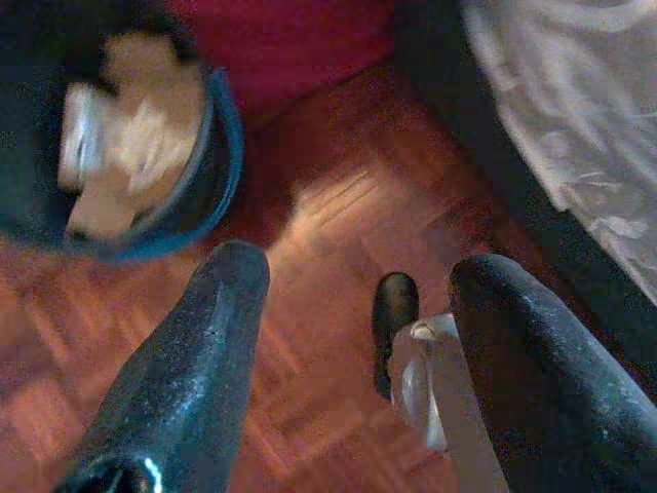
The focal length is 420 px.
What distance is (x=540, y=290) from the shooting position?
7.7cm

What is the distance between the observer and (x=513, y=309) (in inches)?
2.90

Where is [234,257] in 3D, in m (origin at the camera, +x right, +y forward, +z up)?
(-0.020, 0.088, -0.002)

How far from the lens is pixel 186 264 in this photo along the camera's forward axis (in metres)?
0.677

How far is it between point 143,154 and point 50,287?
0.326 metres

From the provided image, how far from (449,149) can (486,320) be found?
2.016 ft

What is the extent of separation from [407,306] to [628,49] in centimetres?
41.3

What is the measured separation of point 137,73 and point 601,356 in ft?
1.953

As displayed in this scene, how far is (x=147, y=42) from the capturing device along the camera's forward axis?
1.563 feet

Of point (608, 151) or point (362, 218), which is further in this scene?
point (362, 218)

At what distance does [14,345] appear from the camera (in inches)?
27.66

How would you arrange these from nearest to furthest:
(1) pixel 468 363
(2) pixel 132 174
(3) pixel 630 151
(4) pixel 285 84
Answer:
(1) pixel 468 363 < (3) pixel 630 151 < (2) pixel 132 174 < (4) pixel 285 84

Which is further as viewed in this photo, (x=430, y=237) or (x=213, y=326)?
(x=430, y=237)

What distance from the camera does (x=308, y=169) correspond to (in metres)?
0.673

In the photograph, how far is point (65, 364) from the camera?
2.266 ft

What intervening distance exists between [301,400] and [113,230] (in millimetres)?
375

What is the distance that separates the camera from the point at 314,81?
0.652 meters

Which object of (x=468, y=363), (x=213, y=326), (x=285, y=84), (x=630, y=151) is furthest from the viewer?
(x=285, y=84)

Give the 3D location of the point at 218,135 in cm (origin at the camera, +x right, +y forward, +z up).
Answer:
(-11.6, 44.1, 11.8)

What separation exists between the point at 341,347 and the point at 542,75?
1.499 feet

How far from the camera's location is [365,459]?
25.52 inches

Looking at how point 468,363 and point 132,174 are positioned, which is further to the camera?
point 132,174

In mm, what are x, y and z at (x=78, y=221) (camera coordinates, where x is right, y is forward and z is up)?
(-302, 506, 31)
